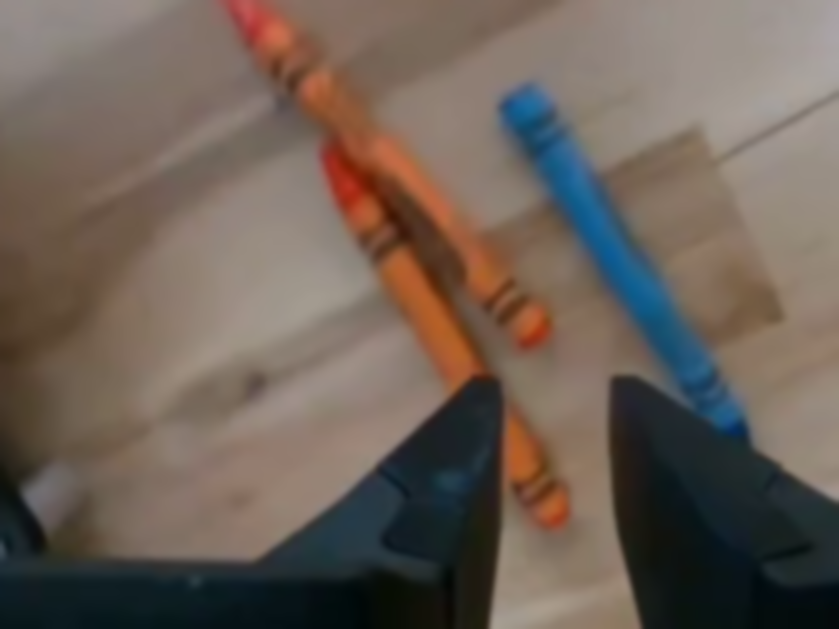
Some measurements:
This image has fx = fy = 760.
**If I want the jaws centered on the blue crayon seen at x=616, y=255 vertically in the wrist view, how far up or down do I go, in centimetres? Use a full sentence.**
Viewed through the wrist-mounted camera, the blue crayon seen at x=616, y=255 is displaced vertically from the gripper's boresight by 1.0cm up.

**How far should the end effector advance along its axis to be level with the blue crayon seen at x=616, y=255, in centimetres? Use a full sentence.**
To be level with the blue crayon seen at x=616, y=255, the gripper must still advance 4.4cm.

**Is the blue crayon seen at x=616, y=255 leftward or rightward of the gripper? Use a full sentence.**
Relative to the end effector, the blue crayon seen at x=616, y=255 falls on the right.

